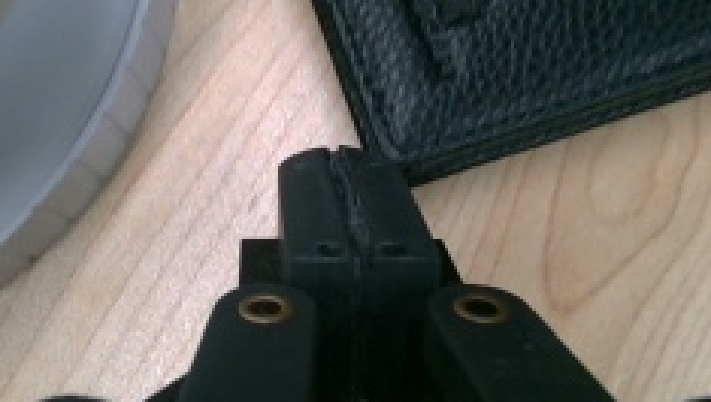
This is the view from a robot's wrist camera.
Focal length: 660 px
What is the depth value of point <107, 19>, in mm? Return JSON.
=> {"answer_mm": 118}
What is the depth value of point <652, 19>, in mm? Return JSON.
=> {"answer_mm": 123}
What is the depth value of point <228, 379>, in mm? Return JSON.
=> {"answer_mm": 62}
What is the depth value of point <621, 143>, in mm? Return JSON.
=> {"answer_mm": 133}
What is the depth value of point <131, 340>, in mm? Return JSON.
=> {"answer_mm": 119}
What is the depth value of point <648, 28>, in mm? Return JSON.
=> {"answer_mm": 122}
